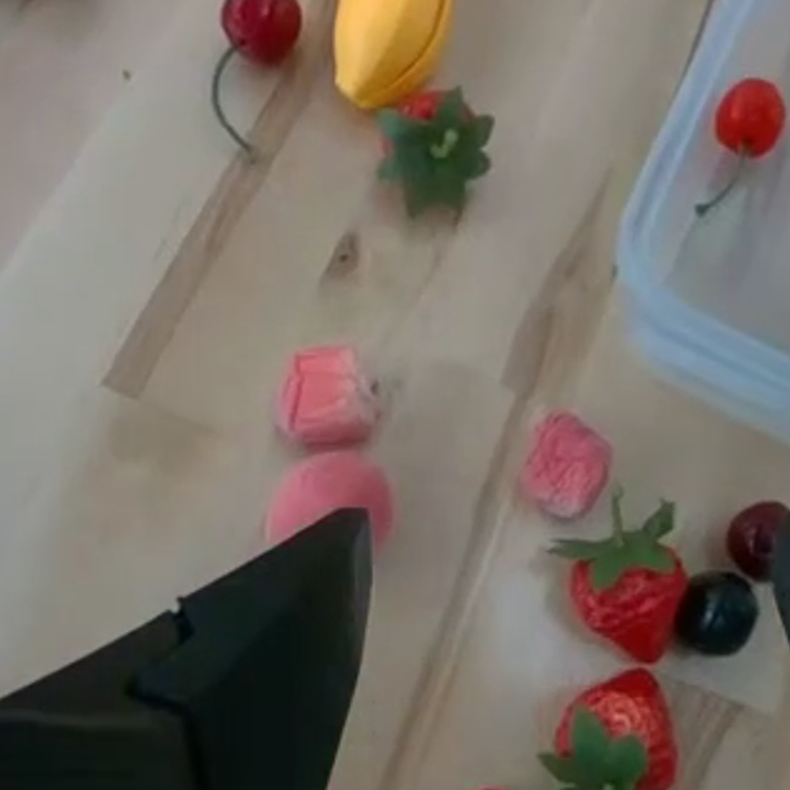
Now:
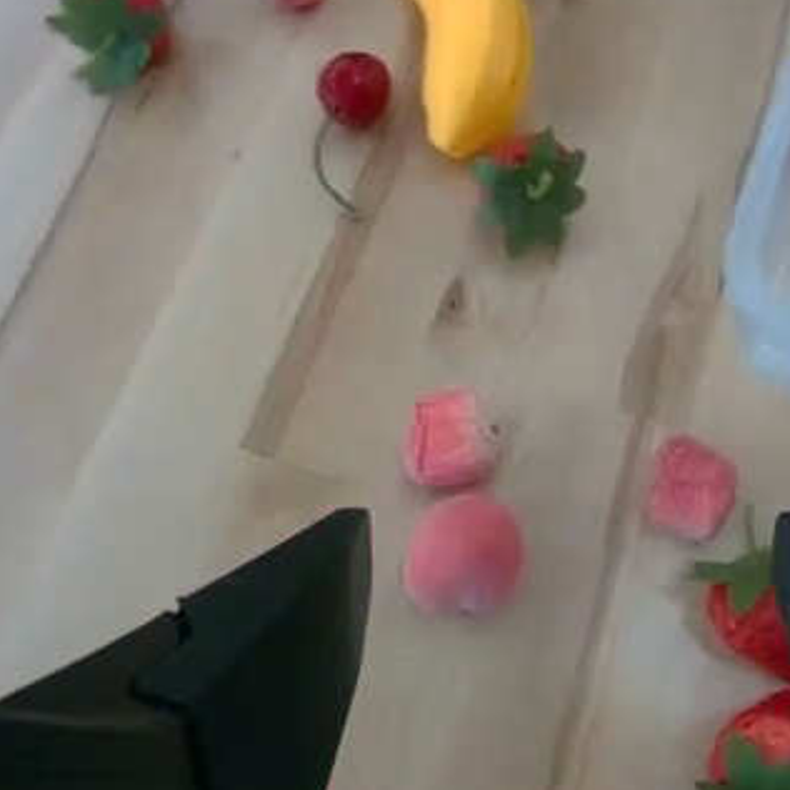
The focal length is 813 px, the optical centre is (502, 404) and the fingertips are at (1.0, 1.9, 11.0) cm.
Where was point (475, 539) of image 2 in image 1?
[343, 498]
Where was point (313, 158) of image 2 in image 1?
[211, 88]
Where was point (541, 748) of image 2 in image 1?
[391, 715]
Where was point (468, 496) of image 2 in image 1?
[340, 454]
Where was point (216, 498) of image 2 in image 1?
[70, 437]
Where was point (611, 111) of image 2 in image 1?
[524, 79]
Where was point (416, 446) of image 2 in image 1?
[290, 399]
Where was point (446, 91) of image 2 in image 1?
[359, 36]
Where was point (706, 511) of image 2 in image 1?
[577, 489]
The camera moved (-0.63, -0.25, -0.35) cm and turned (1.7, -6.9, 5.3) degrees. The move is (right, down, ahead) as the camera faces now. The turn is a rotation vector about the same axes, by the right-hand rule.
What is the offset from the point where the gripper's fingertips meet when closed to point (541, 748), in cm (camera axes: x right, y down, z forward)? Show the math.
In image 1: (391, 715)
Lens distortion: small
Corrected for the turn = (391, 715) rotated by (-1.7, 6.9, -5.3) degrees = (519, 745)
Disparity in x = 519 - 541 = -22 px
Pixels from centre = 519 - 502 = 17 px
Depth = (focal length * move right - pixels from centre * move ahead) / disparity = (813 * (-0.63) - 17 * (-0.35)) / (-22) = (-512.19 - (-5.95)) / (-22) = -506.24 / (-22) = 23.0 cm
Right of the camera = (x - centre x) * depth / focal length = (541 - 502) * 23.0 / 813 = 1.1 cm
Down from the camera = (y - centre y) * depth / focal length = (748 - 404) * 23.0 / 813 = 9.7 cm
Offset = (right, down, depth) - fingertips = (1.1, 9.7, 23.0) - (1.0, 1.9, 11.0) = (0.1, 7.8, 12.0) cm
Would closing now pinch that exact spot? no
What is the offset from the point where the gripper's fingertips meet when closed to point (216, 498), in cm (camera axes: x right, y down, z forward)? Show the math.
In image 1: (70, 437)
Lens distortion: small, but the parallax is too slight for a reliable depth
Depth ≈ 24.8 cm
Right of the camera = (x - centre x) * depth / focal length = (216 - 502) * 24.8 / 813 = -8.7 cm
Down from the camera = (y - centre y) * depth / focal length = (498 - 404) * 24.8 / 813 = 2.9 cm
Offset = (right, down, depth) - fingertips = (-8.7, 2.9, 24.8) - (1.0, 1.9, 11.0) = (-9.7, 1.0, 13.8) cm
Would closing now pinch that exact spot? no
